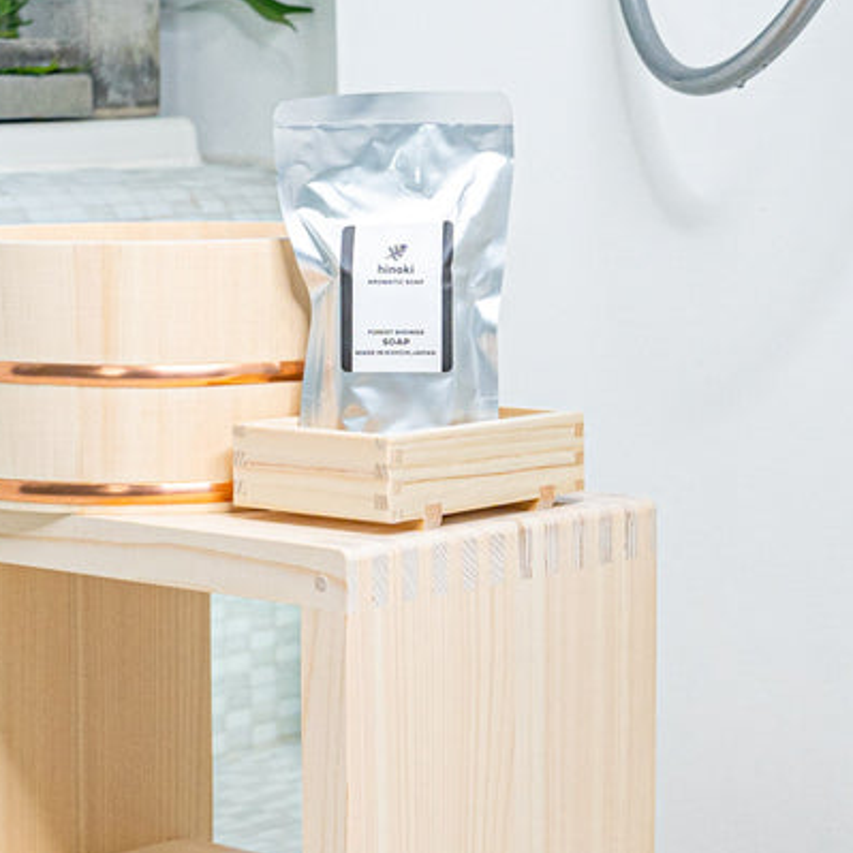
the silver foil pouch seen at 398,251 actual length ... 16 cm.
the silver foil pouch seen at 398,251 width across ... 10 cm.
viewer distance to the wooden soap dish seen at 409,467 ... 171 cm.
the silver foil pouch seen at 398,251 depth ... 174 cm.
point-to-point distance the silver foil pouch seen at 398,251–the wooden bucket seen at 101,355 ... 15 cm.
